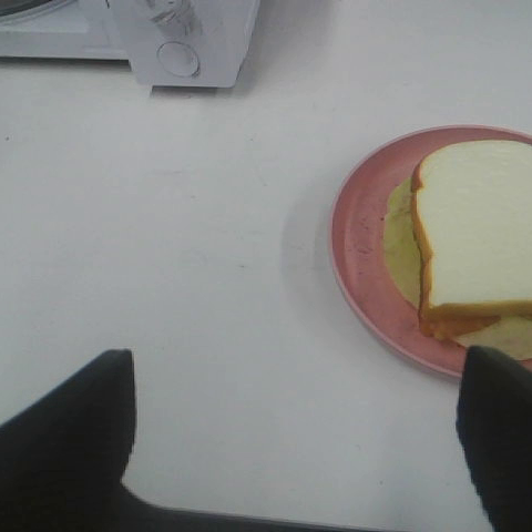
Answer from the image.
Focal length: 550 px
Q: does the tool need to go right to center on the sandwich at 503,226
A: Yes
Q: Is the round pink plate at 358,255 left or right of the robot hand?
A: Right, I think.
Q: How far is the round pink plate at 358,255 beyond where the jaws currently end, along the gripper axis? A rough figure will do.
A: About 26 centimeters.
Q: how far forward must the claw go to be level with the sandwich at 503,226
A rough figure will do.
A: The sandwich at 503,226 is 23 centimeters ahead.
